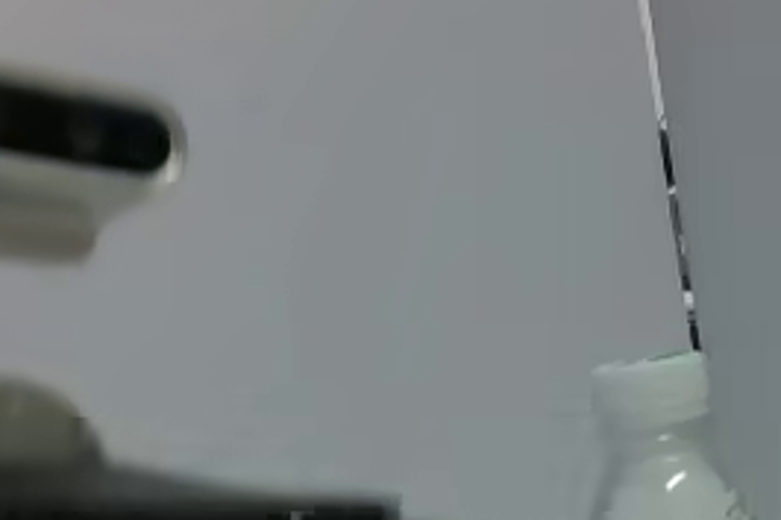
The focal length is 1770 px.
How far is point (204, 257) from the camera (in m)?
0.856
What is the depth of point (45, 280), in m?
0.834
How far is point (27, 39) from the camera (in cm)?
82.4
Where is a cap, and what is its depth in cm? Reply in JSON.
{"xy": [662, 392], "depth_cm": 47.4}
